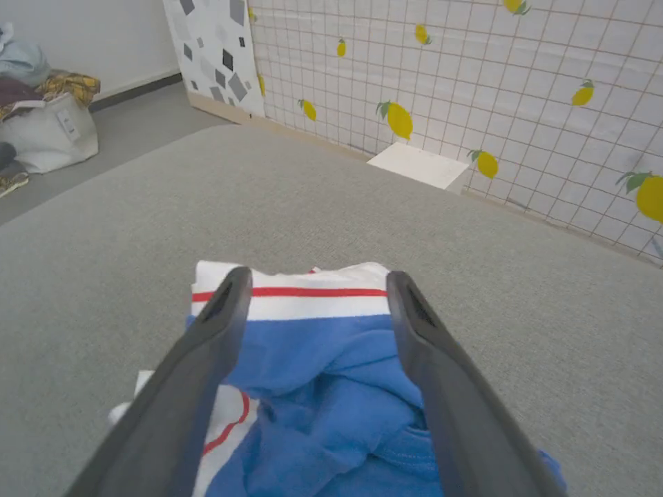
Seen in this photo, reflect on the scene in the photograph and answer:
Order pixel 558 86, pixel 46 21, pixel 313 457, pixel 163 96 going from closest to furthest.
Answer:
pixel 313 457
pixel 558 86
pixel 46 21
pixel 163 96

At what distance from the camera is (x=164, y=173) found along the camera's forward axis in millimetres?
472

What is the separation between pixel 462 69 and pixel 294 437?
855 millimetres

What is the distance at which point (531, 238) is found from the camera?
14.31 inches

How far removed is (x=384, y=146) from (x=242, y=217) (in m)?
0.76

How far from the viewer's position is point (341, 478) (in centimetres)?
17.6

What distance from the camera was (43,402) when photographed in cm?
24.3

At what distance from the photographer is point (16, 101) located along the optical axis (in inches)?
40.32

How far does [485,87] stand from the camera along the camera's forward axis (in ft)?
2.56

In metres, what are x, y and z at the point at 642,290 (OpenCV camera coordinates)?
(0.274, 0.037, 0.313)

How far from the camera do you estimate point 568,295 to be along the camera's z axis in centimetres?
30.4

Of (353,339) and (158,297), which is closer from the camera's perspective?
(353,339)

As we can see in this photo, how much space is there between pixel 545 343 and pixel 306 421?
0.638 feet

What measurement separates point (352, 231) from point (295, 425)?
219 mm

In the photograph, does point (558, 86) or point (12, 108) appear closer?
point (558, 86)

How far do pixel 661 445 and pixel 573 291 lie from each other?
12.7cm

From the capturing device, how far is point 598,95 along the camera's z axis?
2.178 ft

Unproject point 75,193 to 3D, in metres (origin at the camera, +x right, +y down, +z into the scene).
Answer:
(-0.362, -0.078, 0.450)

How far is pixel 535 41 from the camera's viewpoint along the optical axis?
2.223 ft

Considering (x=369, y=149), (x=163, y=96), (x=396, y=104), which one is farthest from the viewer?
(x=163, y=96)

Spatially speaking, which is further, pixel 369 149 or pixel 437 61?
pixel 369 149

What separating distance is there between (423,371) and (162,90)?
7.182ft

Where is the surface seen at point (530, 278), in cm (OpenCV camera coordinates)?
(17.7, 2.7, 31.8)
